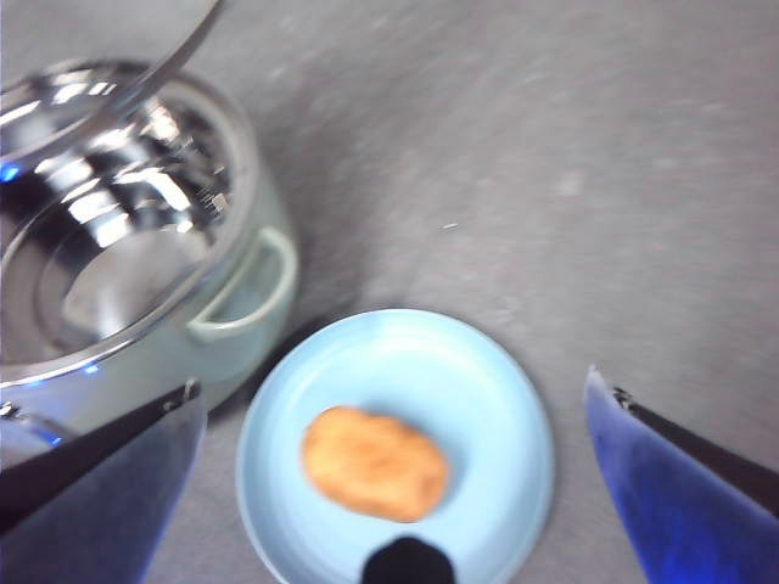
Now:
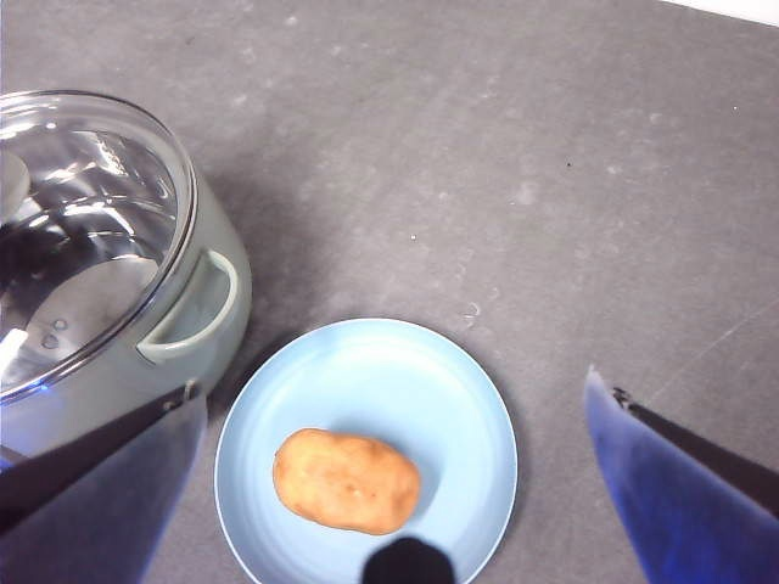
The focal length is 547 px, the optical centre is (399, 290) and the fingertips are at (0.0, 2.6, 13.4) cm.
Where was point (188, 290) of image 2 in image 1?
[240, 269]
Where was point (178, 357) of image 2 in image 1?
[227, 338]
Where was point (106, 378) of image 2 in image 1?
[154, 357]
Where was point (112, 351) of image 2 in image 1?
[161, 329]
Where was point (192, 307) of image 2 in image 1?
[243, 286]
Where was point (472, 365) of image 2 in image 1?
[506, 363]
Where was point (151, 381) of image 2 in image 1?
[196, 362]
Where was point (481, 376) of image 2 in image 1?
[514, 375]
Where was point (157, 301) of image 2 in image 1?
[210, 279]
